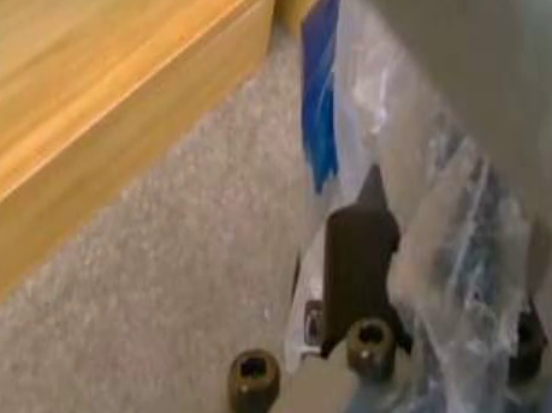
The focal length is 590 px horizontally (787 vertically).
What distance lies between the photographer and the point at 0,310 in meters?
0.469

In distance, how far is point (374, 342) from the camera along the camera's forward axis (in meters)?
0.108

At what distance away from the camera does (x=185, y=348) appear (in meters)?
0.478

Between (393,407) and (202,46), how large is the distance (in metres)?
0.424

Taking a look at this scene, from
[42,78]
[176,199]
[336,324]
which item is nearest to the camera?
[336,324]

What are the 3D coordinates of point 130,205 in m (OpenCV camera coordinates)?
(-0.122, -0.001, 0.520)

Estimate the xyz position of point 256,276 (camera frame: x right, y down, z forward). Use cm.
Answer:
(-1.5, 4.5, 51.2)

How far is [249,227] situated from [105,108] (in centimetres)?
14.8

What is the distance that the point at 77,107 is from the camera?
44.2 centimetres

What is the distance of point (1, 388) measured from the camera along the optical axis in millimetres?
447

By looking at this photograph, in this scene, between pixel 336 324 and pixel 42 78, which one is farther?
pixel 42 78

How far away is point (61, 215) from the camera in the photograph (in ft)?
1.550

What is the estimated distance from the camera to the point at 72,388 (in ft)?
1.491

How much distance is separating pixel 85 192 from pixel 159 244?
0.067m

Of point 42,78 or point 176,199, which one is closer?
point 42,78

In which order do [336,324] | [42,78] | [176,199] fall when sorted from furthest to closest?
[176,199]
[42,78]
[336,324]

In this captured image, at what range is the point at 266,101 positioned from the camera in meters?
0.586

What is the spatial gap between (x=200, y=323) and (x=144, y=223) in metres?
0.083

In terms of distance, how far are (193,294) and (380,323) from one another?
400 mm

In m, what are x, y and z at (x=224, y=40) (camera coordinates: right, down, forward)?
(-0.043, -0.109, 0.521)

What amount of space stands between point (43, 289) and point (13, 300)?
21 millimetres

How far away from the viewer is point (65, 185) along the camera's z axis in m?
0.453
